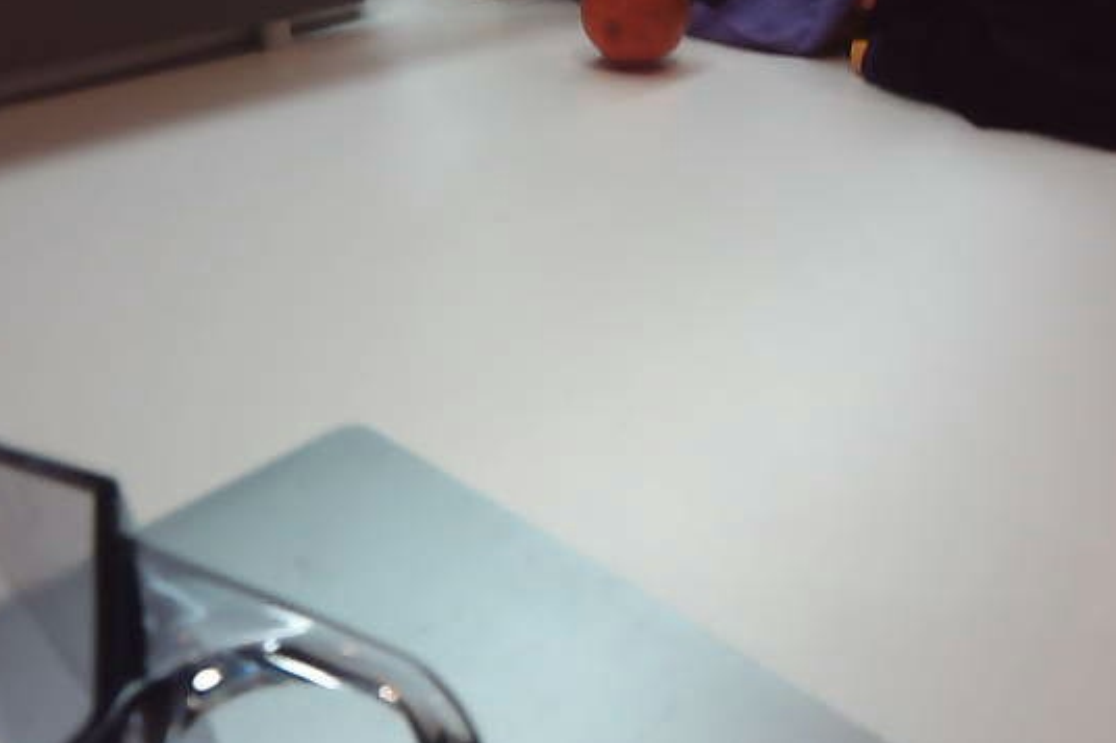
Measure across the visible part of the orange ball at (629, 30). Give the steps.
Actual span ~ 7.1 cm
Opposite edges: (584, 30), (683, 30)
Span in pixels = 683 - 584 = 99 px
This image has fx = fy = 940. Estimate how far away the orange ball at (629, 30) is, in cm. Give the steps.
Depth = focal length * actual span / span in pixels = 940 * 7.1 / 99 = 67.4 cm
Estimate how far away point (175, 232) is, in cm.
45.4
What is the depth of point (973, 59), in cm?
60.4
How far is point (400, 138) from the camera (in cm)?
56.6
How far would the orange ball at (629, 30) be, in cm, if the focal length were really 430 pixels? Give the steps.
Depth = focal length * actual span / span in pixels = 430 * 7.1 / 99 = 30.8 cm
